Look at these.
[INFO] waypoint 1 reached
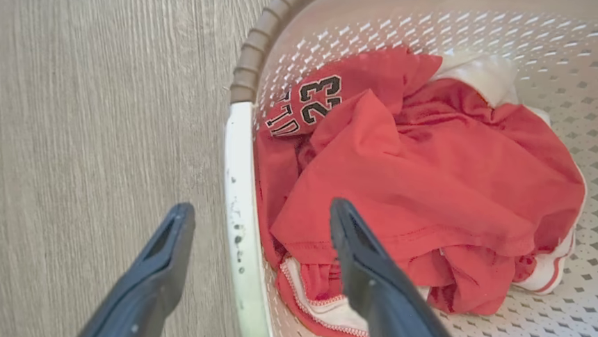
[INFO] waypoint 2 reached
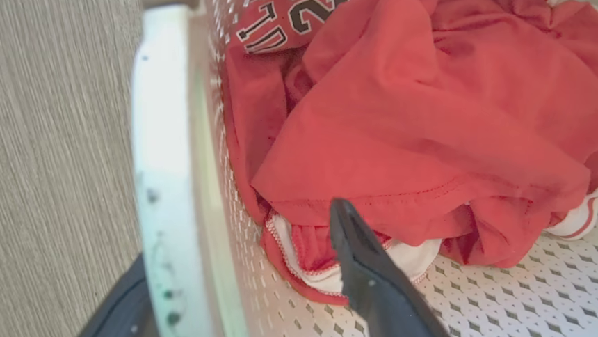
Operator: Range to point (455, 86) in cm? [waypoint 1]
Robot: Around 26.9 cm
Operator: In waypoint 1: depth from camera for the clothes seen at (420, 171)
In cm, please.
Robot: Around 22.4 cm
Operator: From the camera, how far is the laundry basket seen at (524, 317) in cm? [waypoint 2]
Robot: Around 20.1 cm
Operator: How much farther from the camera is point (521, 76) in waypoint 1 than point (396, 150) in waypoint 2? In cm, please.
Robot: 12.6 cm
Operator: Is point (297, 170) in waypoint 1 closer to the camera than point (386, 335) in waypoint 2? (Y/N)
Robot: N
